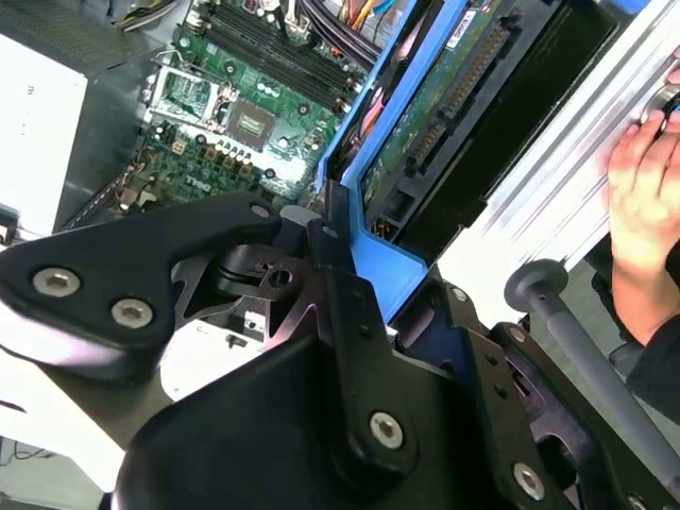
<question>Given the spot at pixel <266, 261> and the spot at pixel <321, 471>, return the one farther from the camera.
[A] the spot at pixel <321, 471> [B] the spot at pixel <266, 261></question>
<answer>B</answer>
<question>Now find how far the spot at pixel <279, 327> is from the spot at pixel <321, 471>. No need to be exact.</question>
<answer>2 inches.</answer>
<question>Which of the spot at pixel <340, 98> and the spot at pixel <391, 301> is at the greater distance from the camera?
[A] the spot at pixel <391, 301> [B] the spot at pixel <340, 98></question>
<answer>B</answer>
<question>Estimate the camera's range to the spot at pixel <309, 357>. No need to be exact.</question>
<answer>3 inches.</answer>
